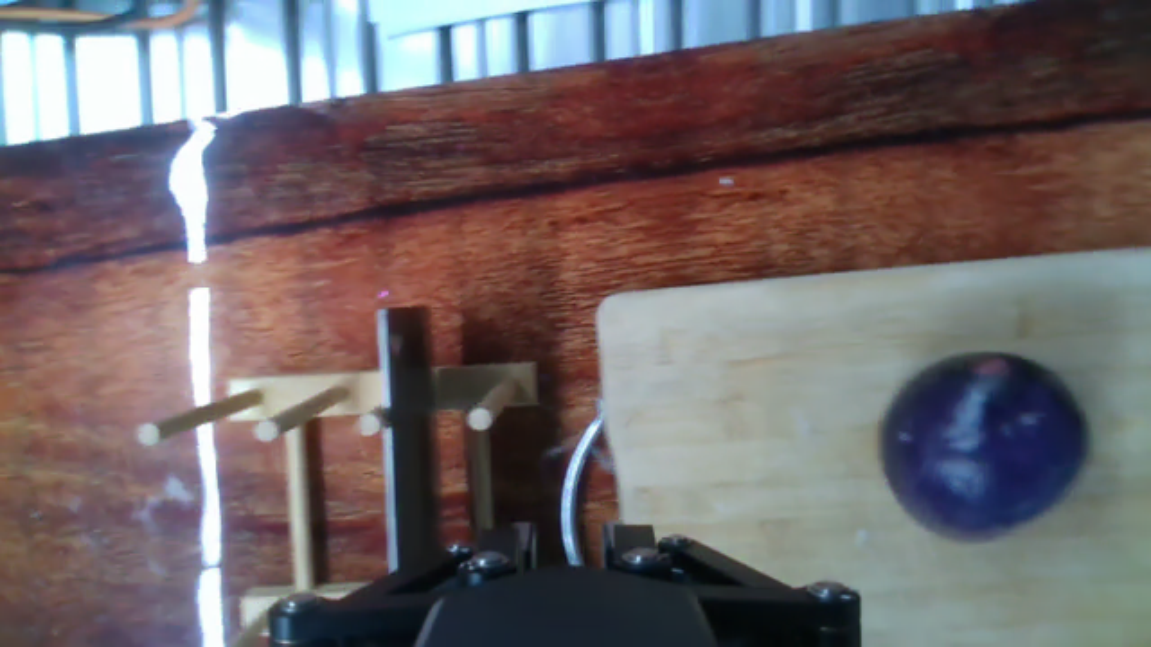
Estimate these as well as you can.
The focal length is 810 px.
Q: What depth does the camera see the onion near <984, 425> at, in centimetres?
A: 34 cm
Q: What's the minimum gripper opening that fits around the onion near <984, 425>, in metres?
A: 0.08 m
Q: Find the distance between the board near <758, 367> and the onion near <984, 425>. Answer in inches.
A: 4 in
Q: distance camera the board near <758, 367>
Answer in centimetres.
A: 40 cm
